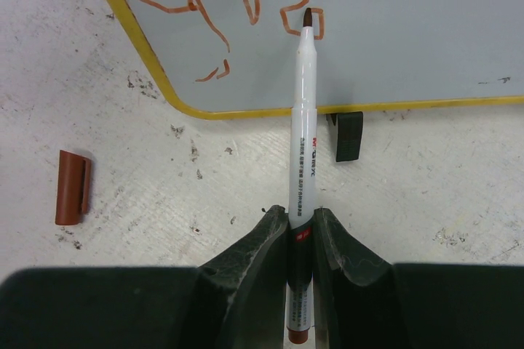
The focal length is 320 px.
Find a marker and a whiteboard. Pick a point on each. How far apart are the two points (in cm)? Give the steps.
Marker: at (303, 150), depth ≈ 12.2 cm
Whiteboard: at (407, 52), depth ≈ 14.1 cm
Difference across the image ≈ 6.5 cm
Depth difference = 14.1 - 12.2 = 1.9 cm
Straight-line distance = √(difference across the image² + depth difference²) = √(6.5² + 1.9²) = 6.8 cm
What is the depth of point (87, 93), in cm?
18.7
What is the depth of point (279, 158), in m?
0.189
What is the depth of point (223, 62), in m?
0.136
